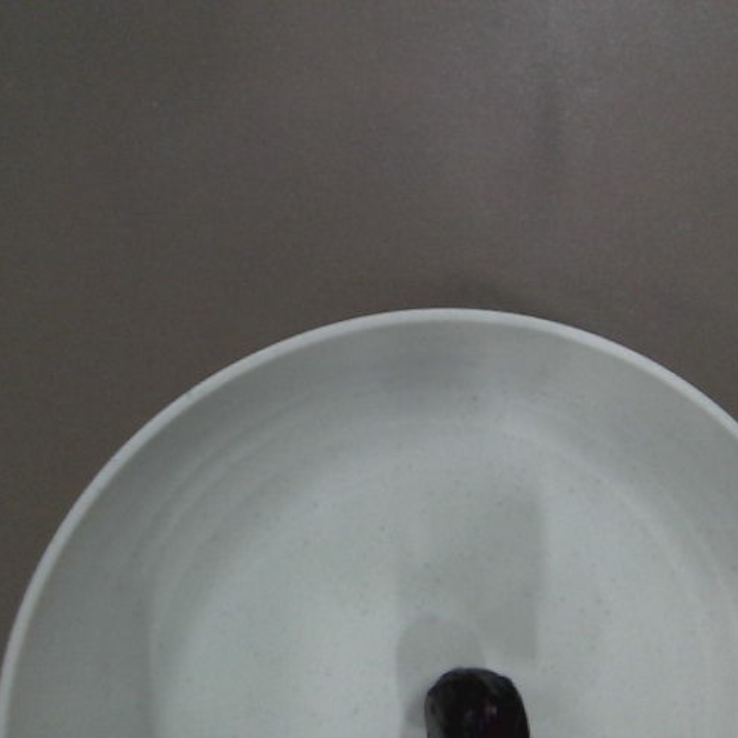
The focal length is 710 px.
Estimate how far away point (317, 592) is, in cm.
18.3
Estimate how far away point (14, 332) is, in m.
0.19
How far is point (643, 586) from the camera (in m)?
0.19
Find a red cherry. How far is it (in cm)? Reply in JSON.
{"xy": [474, 708], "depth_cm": 16.6}
